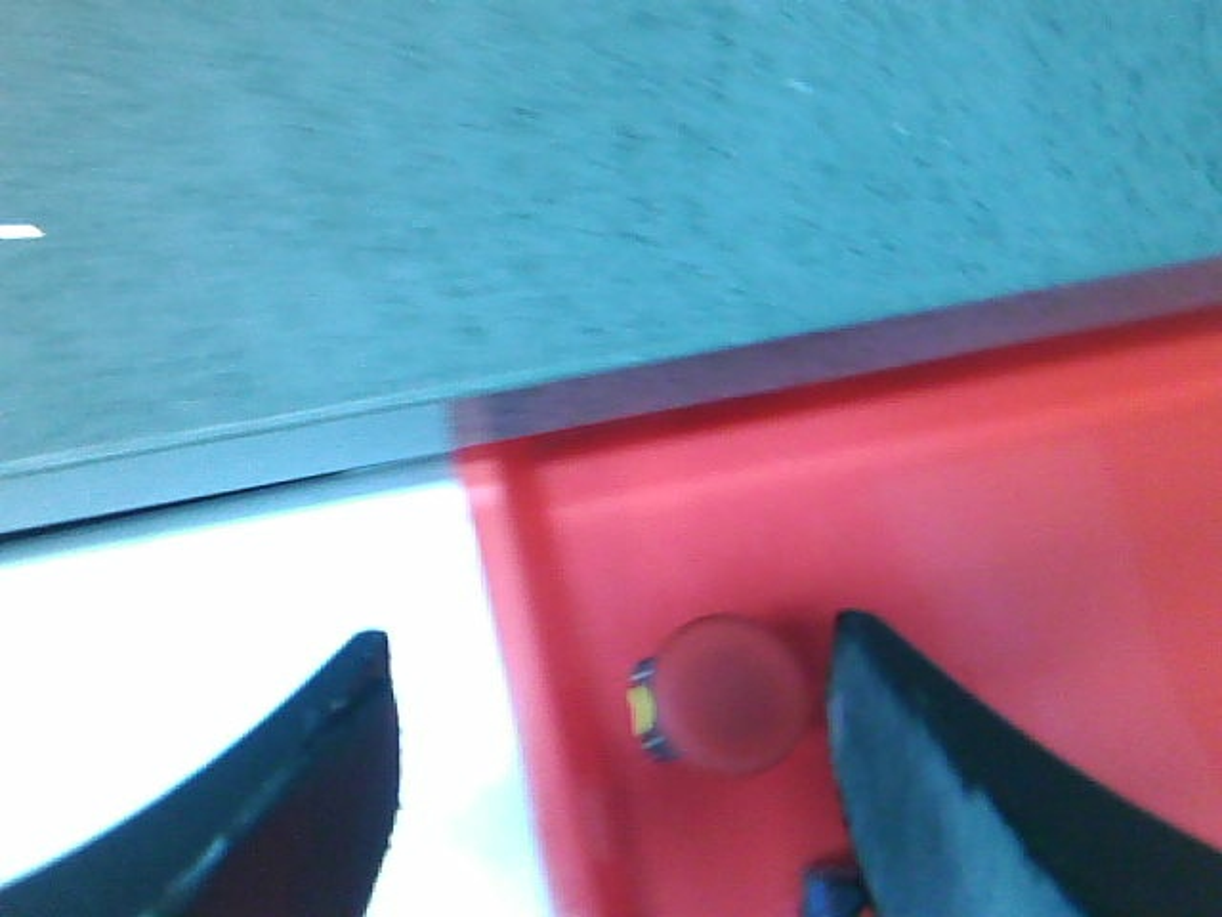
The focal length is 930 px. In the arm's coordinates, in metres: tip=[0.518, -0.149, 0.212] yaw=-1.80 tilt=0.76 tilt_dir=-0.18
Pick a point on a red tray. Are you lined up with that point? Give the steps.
Red tray: at (1016, 501)
Spot straight below the gripper: (646, 778)
Error right in the picture ≈ 0.125 m
Error up in the picture ≈ 0.081 m
Picture right, in the arm's axes = (cos(yaw), sin(yaw)) = (cos(-1.80), sin(-1.80)) = (-0.227, -0.974)
Picture up, in the arm's axes = (-sin(yaw), cos(yaw)) = (0.974, -0.227)
Move = error right × picture right + error up × picture up = 0.125 × (-0.227, -0.974) + 0.081 × (0.974, -0.227) = (0.051, -0.140) m
New position = tip + move = (0.518, -0.149) + (0.051, -0.140) = (0.569, -0.289) m
Distance to move = √(0.051² + (-0.140)²) = 0.149 m
Lined up (within 0.02 m)? 0.149 ≥ 0.02, so no
